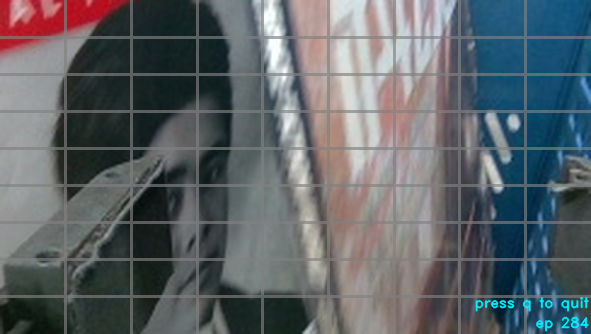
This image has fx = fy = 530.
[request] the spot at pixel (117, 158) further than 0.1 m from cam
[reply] Yes.
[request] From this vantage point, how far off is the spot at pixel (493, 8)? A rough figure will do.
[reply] 0.23 m.
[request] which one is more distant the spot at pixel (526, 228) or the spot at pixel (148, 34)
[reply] The spot at pixel (526, 228).
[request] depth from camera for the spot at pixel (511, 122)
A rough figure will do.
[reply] 0.26 m.
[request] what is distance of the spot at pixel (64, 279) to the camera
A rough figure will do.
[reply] 0.07 m.
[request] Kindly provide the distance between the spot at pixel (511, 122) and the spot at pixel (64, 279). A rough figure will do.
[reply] 0.24 m.
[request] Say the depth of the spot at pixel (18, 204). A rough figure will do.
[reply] 0.13 m.
